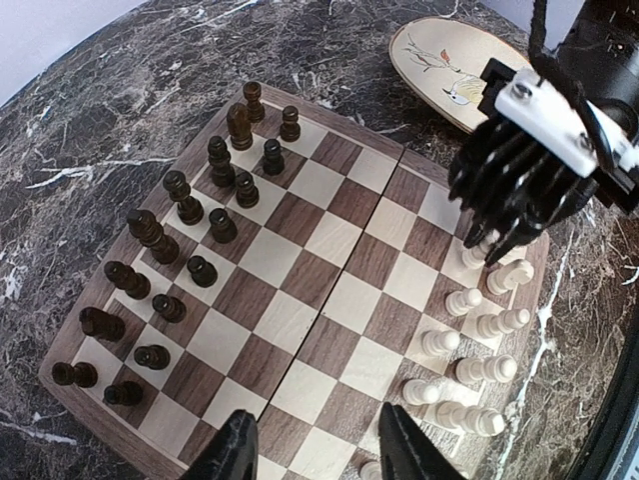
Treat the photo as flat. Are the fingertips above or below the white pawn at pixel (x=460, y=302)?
Below.
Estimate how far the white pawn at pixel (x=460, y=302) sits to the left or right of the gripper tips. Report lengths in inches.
Right: 4 in.
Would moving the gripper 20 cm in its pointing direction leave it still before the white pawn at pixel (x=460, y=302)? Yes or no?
No.
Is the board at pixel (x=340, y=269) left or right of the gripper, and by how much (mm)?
Right: 16 mm.
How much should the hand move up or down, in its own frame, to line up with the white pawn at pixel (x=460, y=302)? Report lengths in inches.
Down: 1 in.
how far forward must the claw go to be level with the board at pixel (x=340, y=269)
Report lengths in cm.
13 cm.
